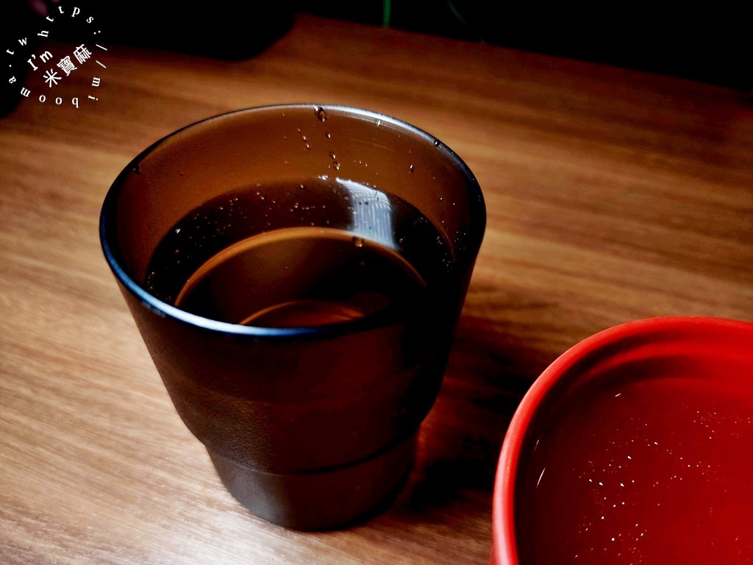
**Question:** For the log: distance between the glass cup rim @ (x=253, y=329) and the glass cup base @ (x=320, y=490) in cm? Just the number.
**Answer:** 5.9

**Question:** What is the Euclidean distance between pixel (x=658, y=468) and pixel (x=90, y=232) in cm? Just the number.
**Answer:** 20.8

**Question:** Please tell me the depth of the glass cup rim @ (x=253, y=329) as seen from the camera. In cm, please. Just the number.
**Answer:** 19.7

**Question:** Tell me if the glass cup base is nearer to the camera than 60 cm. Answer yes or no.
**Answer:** Yes.

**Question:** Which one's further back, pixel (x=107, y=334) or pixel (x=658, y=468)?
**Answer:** pixel (x=107, y=334)

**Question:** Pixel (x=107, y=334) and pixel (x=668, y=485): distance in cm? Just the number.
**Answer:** 17.0

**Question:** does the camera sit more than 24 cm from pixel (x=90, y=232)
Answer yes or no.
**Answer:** Yes.

